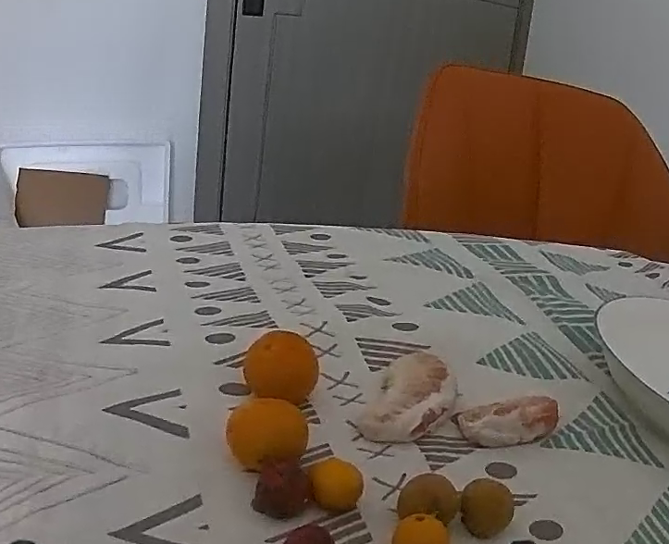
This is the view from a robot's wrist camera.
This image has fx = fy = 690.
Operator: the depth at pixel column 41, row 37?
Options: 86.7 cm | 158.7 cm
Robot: 158.7 cm
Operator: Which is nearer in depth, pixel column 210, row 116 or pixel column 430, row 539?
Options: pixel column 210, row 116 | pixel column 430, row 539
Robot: pixel column 430, row 539
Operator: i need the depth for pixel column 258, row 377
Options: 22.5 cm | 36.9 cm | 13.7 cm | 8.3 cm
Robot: 36.9 cm
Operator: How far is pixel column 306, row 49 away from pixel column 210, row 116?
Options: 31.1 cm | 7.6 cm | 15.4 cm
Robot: 31.1 cm
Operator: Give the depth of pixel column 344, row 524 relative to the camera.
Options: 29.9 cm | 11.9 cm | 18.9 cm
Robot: 29.9 cm
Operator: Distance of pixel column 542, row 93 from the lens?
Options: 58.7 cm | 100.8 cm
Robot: 100.8 cm
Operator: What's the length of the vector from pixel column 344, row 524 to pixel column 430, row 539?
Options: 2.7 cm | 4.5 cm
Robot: 4.5 cm
